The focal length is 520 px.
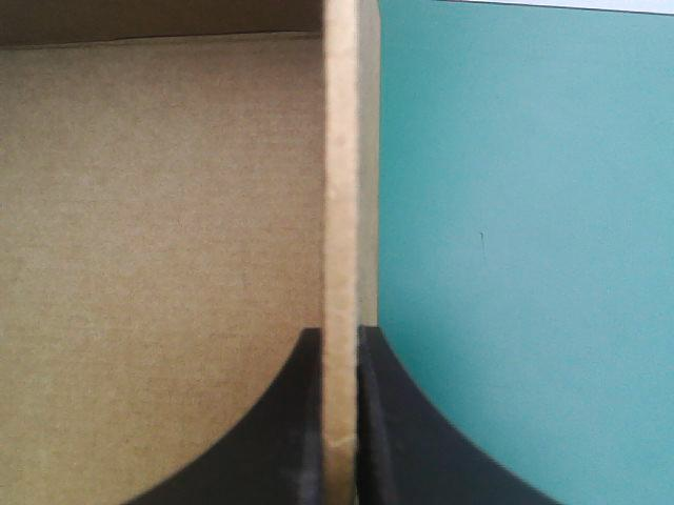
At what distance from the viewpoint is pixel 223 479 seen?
64 millimetres

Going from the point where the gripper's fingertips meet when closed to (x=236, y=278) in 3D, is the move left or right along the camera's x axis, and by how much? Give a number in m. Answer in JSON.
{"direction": "left", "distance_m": 0.038}

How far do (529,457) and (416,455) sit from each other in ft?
0.977

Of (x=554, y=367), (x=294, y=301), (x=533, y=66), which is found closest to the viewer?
(x=294, y=301)

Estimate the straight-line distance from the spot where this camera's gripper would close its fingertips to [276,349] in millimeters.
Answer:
74

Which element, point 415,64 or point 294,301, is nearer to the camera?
point 294,301

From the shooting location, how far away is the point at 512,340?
35.4 cm

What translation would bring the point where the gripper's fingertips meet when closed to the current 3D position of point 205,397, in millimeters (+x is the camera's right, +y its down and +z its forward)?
(-49, 30, 71)

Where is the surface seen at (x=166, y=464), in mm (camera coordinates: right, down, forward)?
(-62, 87, 193)

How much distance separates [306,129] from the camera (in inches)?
7.54

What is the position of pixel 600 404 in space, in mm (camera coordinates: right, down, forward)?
(164, 110, 326)

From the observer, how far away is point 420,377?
0.361 metres

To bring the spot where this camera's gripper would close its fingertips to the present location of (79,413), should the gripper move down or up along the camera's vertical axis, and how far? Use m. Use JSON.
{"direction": "down", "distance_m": 0.037}

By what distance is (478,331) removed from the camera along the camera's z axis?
0.362m

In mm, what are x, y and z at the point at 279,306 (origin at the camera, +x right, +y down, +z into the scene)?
(-21, 29, 192)

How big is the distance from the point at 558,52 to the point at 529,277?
0.656 ft

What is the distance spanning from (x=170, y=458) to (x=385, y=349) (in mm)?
128

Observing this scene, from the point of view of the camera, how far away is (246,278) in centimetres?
19.3

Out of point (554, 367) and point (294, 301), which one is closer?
point (294, 301)

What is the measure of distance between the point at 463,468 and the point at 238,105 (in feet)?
0.513

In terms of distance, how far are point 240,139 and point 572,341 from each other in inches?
10.46

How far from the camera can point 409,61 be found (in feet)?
1.561

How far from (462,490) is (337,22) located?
66mm

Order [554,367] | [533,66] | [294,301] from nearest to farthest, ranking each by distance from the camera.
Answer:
[294,301] → [554,367] → [533,66]

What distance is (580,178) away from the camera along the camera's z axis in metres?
0.387

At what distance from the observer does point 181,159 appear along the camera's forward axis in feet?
0.638
